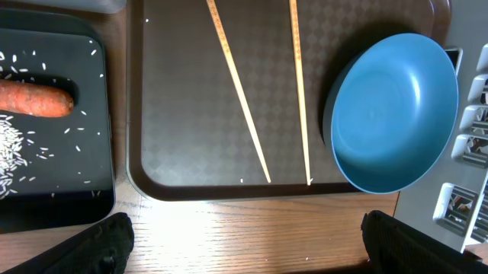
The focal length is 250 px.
1. In the photo, does the deep round blue plate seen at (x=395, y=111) appear to the left of the hand?
A: Yes
B: No
B
2. Moving forward 10 centimetres along where it's aimed, does the hand stay short of the deep round blue plate?
A: No
B: Yes
B
